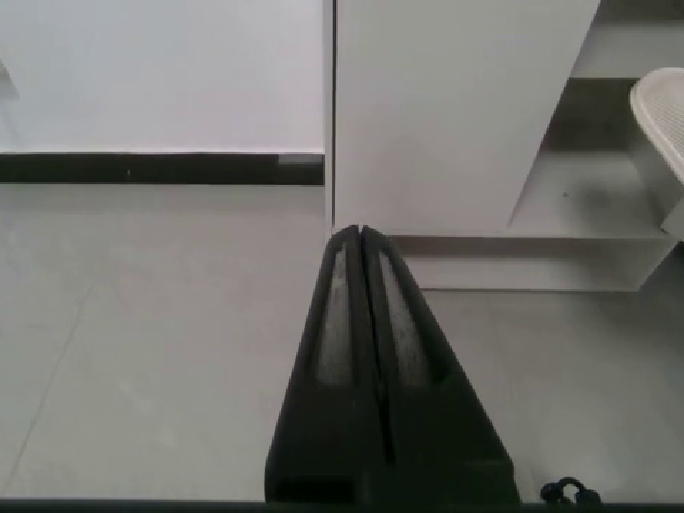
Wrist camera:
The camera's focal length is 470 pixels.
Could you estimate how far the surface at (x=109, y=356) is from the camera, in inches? 23.0 in
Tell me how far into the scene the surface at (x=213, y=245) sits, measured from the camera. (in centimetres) 70.1 cm
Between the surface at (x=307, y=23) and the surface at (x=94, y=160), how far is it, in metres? 0.406 m
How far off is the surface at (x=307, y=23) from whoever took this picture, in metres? 0.600 m
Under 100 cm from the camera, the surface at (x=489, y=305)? yep
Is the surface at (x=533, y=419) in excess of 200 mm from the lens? yep
